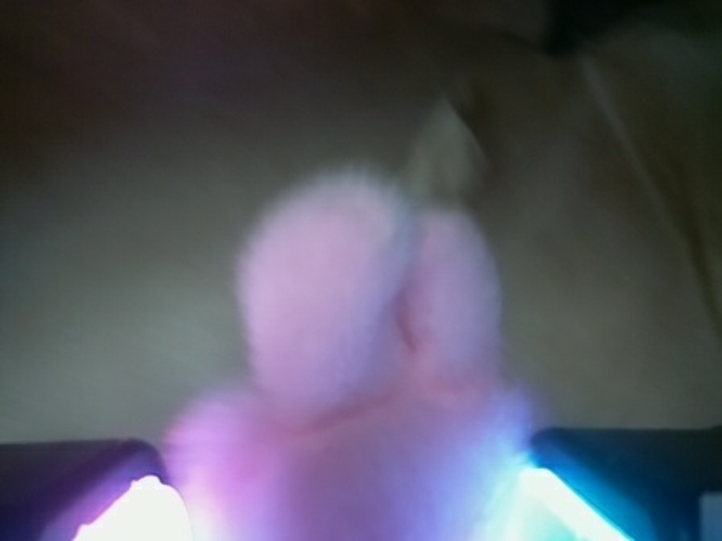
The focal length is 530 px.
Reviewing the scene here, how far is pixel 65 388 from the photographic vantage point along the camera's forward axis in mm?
77

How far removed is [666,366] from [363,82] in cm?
6.9

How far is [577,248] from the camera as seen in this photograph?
0.299 ft

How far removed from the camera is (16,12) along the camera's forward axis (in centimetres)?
7.3

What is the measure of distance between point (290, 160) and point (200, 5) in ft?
0.089

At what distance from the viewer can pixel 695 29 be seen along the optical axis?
83 millimetres

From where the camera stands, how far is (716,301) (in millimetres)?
90

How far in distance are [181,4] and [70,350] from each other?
0.055m

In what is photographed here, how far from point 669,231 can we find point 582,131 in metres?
0.023

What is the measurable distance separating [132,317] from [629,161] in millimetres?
87

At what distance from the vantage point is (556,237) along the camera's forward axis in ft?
0.299

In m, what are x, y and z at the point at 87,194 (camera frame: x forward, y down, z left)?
(0.084, -0.013, 0.045)

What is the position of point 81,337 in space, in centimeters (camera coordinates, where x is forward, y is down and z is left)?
(8.0, 1.0, 4.4)

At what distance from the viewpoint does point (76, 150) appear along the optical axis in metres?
0.083

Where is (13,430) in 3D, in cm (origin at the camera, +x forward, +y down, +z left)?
(7.4, 2.4, 5.2)

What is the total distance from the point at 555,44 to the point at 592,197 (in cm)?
2.8

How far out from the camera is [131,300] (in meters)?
0.082

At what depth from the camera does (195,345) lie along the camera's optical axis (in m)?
0.080
